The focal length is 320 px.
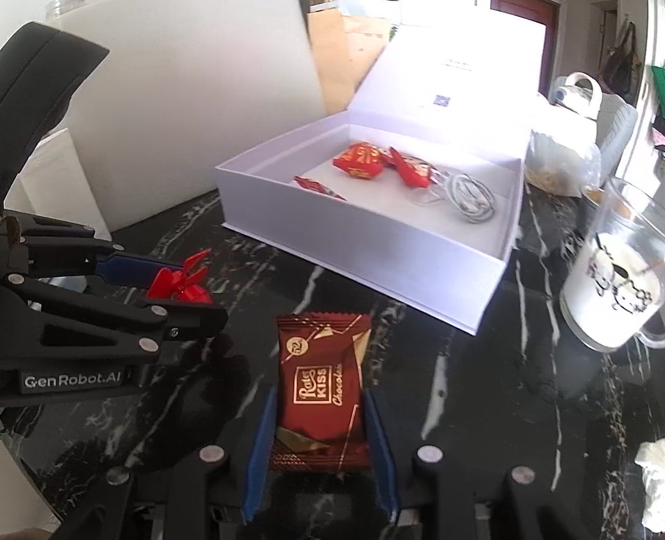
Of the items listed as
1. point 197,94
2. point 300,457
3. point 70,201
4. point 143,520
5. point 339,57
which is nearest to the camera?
point 143,520

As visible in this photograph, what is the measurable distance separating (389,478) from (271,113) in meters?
0.385

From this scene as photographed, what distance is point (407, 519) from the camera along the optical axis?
0.057 metres

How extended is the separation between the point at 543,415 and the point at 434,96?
36.1 centimetres

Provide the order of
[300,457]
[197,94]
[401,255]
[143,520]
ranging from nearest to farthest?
[143,520], [300,457], [401,255], [197,94]

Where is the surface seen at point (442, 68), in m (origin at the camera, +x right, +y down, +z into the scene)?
(0.150, -0.279, 0.354)

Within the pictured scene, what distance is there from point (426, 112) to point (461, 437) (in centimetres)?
34.7

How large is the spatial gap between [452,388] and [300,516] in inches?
4.24

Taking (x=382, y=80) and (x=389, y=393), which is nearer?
(x=389, y=393)

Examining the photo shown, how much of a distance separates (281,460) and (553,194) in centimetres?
47.1

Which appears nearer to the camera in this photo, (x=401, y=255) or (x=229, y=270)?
(x=401, y=255)

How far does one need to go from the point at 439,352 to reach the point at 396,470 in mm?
126

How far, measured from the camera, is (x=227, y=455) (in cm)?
6.9

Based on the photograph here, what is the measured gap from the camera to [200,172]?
314 millimetres

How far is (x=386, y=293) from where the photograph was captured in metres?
0.216

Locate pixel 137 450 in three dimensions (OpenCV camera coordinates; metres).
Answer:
(-0.106, 0.095, 0.128)

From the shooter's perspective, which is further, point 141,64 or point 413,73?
point 413,73

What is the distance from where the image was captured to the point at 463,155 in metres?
0.335

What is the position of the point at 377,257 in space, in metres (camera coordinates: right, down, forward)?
(0.029, -0.009, 0.203)

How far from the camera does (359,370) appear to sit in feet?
0.401

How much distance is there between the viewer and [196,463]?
64 mm

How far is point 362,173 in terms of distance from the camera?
330 millimetres

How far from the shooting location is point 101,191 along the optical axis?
0.251 meters
